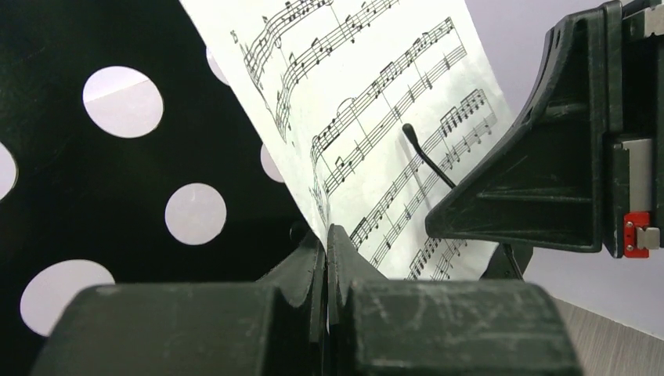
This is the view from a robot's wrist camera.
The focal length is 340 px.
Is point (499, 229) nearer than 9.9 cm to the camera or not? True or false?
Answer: false
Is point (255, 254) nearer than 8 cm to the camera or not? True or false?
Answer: false
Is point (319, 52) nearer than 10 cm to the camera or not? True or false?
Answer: false
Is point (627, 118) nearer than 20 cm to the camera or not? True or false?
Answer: true
